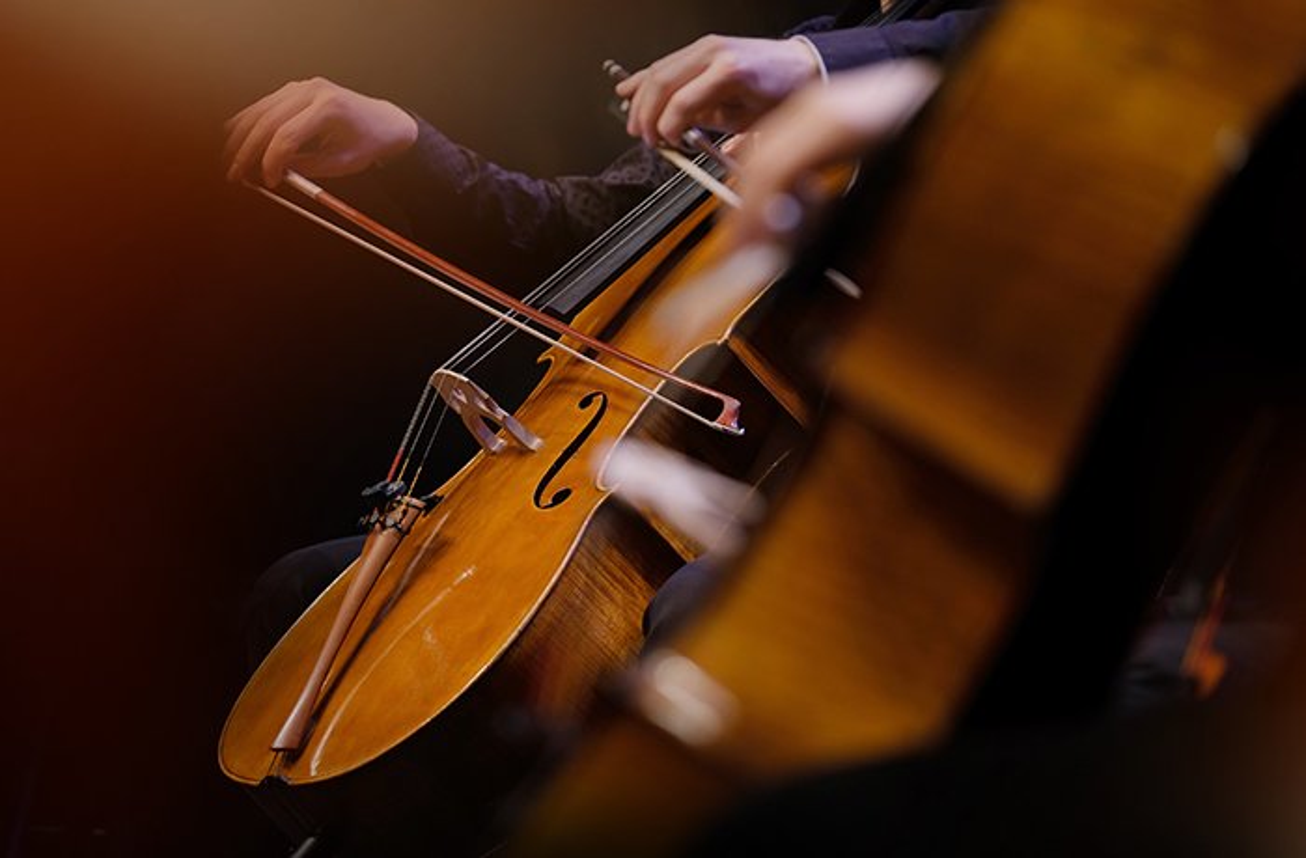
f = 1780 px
**Question:** Quick question, how long is the f-hole?
**Answer:** Approx. 0.13 m.

